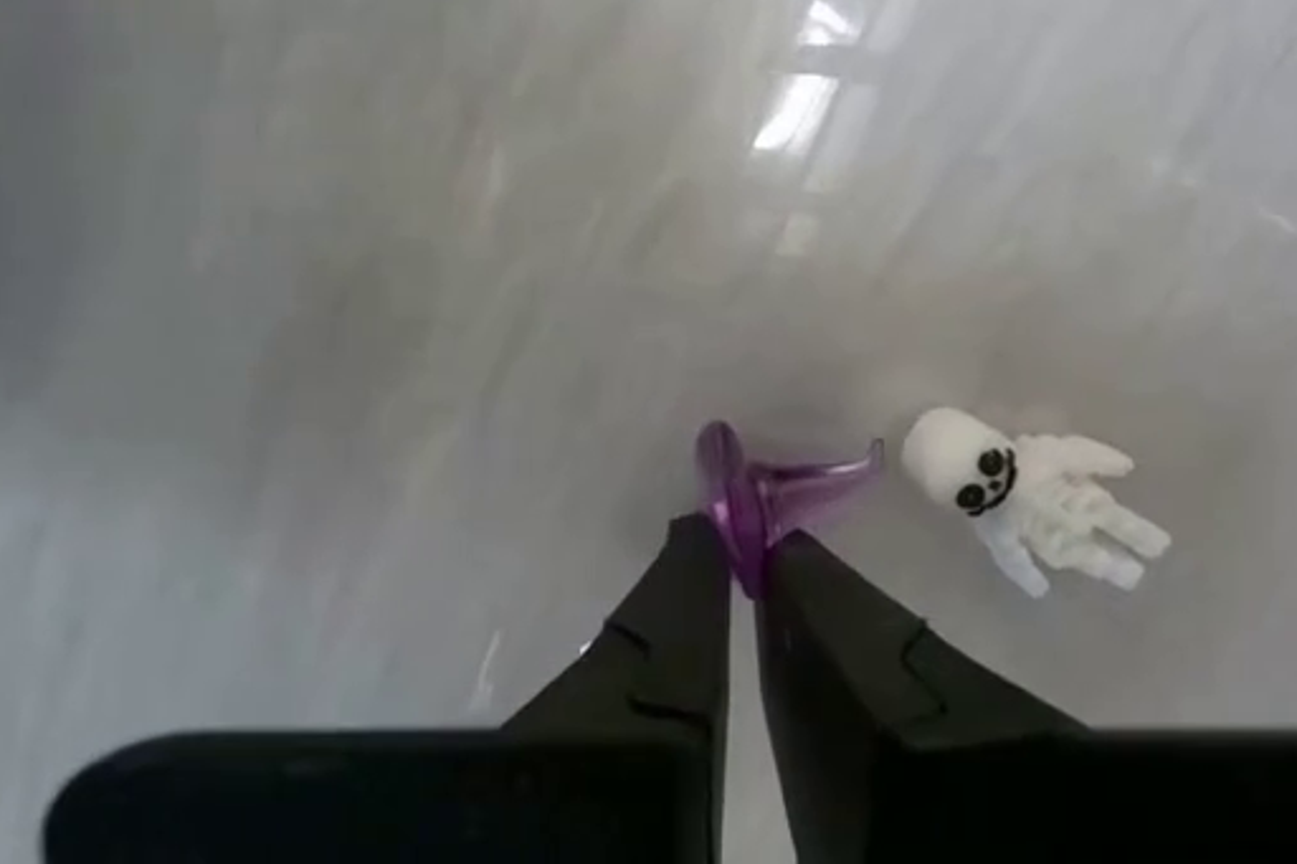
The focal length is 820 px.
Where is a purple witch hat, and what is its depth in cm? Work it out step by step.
Position in the image: (766, 497)
Edge pixels: (711, 423), (812, 516)
Size in pixels = √((812 − 711)² + (516 − 423)²) = 137 px
Physical size ≈ 1.8 cm
Distance from the camera = focal length × physical size / size in pixels = 820 × 1.8 / 137 = 10.8 cm
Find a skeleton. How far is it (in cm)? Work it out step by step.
Position in the image: (1019, 485)
Edge pixels: (986, 543), (1090, 439)
Size in pixels = √((1090 − 986)² + (543 − 439)²) = 147 px
Physical size ≈ 1.7 cm
Distance from the camera = focal length × physical size / size in pixels = 820 × 1.7 / 147 = 9.5 cm
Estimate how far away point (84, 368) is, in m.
0.089
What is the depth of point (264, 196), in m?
0.085
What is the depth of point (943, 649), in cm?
7.1
